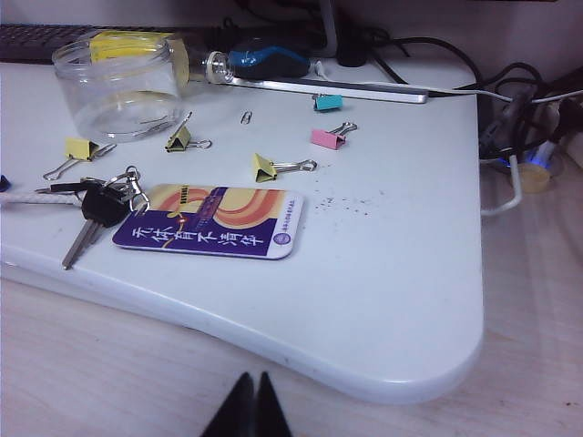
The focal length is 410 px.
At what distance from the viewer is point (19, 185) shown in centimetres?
31.5

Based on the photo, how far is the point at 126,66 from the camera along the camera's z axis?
0.340 meters

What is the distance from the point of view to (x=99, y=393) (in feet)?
0.789

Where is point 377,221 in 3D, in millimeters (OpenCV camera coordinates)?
(52, 3, 264)

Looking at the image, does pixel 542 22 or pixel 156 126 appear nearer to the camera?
pixel 156 126

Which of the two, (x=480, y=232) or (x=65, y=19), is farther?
(x=65, y=19)

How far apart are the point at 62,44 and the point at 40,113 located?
17.5cm

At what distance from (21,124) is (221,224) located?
0.927 feet

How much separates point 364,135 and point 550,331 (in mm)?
203

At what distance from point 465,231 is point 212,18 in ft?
1.640

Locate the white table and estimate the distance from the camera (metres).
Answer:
(392,273), 0.227 metres

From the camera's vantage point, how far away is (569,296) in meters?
0.286

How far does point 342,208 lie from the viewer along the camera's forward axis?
27.6 cm

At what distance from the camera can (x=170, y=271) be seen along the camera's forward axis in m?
0.234

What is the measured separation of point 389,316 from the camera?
204 mm

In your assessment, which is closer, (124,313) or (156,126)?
(124,313)

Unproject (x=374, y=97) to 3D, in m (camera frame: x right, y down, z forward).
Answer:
(0.081, -0.123, 0.429)

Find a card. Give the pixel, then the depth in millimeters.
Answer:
(209, 233), 253 millimeters

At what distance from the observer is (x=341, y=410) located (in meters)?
0.227

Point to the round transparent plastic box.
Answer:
(117, 87)
